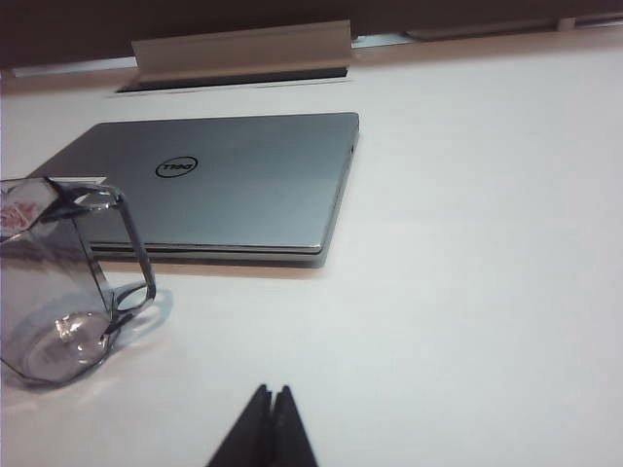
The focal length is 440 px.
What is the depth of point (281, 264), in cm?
32.2
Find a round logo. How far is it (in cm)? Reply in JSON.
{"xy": [173, 167], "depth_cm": 42.2}
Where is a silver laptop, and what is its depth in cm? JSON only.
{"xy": [240, 189], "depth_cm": 37.6}
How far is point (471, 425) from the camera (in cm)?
21.0
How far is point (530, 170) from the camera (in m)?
0.38
